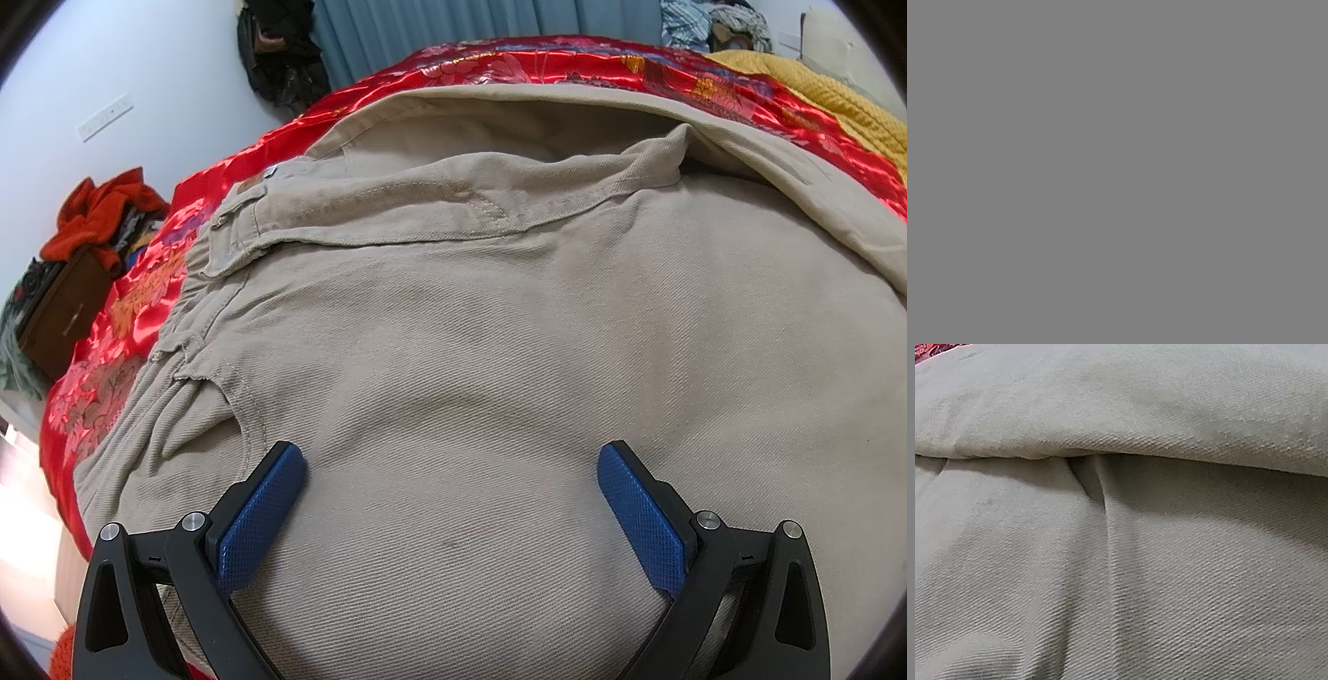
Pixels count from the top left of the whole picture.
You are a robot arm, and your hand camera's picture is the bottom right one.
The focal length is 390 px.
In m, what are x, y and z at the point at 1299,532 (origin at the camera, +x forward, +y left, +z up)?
(0.101, -0.049, -0.005)

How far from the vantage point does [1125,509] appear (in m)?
0.121

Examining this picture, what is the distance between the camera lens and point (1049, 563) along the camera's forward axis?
0.115m

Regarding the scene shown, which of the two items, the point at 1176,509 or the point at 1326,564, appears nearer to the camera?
the point at 1326,564

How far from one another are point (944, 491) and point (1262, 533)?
0.431ft

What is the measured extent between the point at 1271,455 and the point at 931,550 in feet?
0.393

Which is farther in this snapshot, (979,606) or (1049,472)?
(1049,472)

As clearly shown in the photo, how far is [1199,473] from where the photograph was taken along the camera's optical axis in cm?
12.5

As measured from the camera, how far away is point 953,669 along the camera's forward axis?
0.097 metres

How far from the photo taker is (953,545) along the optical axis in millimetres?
131

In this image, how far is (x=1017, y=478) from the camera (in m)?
0.149

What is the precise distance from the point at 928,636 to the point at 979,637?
0.79 inches

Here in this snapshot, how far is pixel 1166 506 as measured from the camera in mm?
120

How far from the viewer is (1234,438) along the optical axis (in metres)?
0.112

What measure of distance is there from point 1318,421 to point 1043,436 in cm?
9.6

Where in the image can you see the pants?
[1208, 583]

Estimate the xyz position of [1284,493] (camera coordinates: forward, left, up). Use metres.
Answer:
(0.110, -0.048, 0.006)

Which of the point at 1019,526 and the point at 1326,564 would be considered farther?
the point at 1019,526
